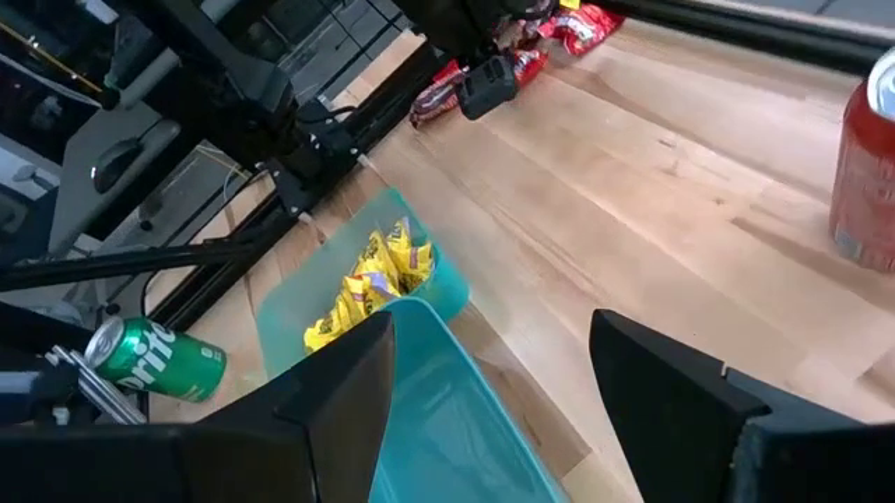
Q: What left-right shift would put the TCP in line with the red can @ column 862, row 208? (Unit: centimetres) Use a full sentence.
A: Lining my fingers up with the red can @ column 862, row 208 takes a sideways move of 19.8 cm right.
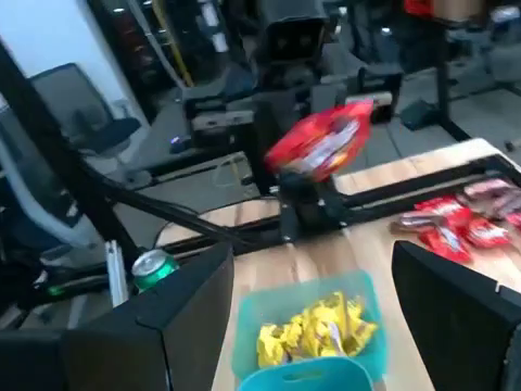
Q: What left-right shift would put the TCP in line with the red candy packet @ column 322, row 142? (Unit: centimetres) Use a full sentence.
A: Lining my fingers up with the red candy packet @ column 322, row 142 takes a sideways move of 1.3 cm right.
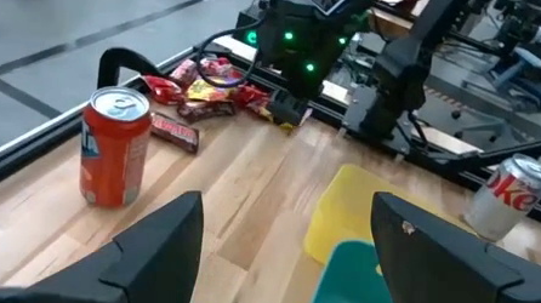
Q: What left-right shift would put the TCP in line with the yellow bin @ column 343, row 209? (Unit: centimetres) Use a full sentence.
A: Lining my fingers up with the yellow bin @ column 343, row 209 takes a sideways move of 9.6 cm right.
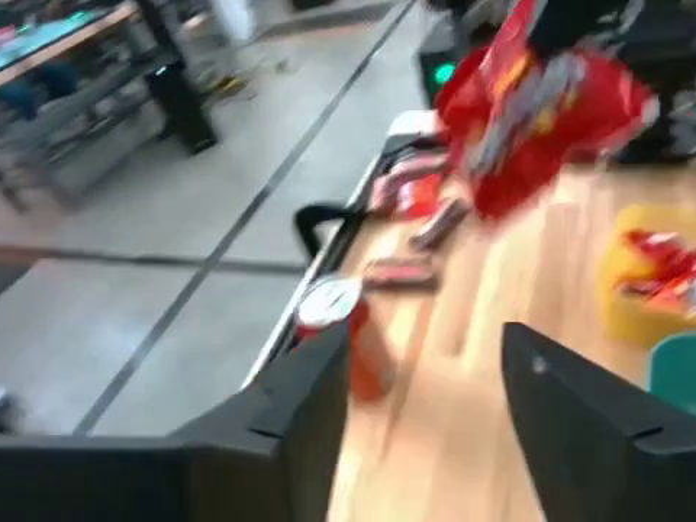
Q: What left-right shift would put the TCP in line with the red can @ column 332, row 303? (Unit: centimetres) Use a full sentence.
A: Lining my fingers up with the red can @ column 332, row 303 takes a sideways move of 5.8 cm left.
